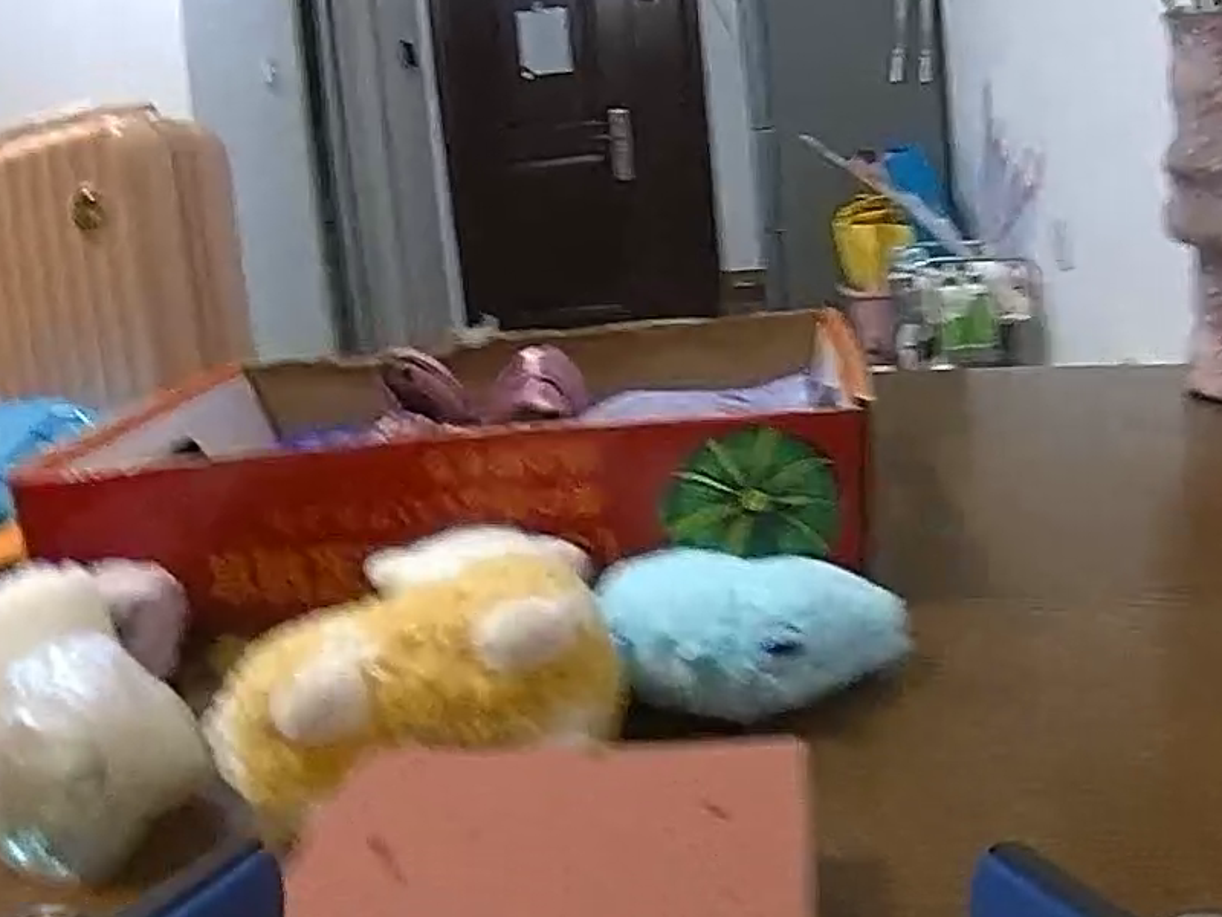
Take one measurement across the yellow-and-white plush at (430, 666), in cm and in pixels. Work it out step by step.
Real size ≈ 10.4 cm
Edges: (208, 738), (599, 612)
Apparent size = √((599 - 208)² + (738 - 612)²) = 411 px
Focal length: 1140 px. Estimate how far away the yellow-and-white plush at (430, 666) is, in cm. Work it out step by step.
Depth = focal length · real size / apparent size = 1140 · 10.4 / 411 = 28.8 cm
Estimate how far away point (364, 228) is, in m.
3.999
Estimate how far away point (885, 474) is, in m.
0.528
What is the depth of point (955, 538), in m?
0.440
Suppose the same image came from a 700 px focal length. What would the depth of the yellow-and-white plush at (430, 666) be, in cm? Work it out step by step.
Depth = focal length · real size / apparent size = 700 · 10.4 / 411 = 17.7 cm
